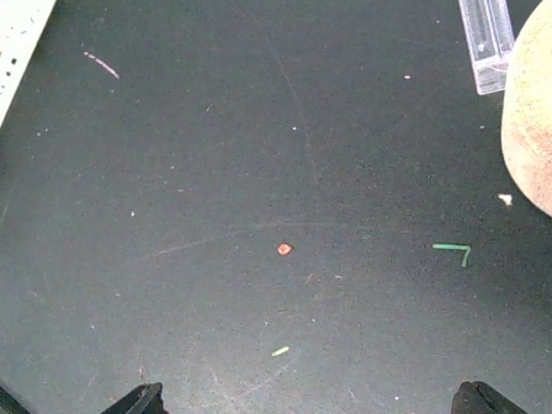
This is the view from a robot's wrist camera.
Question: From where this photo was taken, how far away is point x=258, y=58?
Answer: 28.8 centimetres

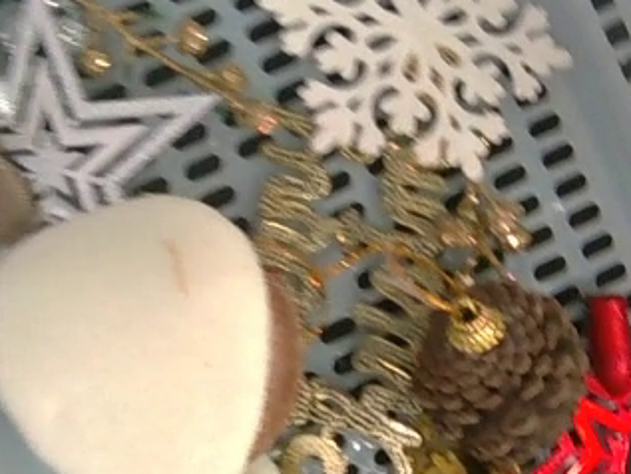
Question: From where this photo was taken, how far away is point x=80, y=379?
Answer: 18.8 centimetres

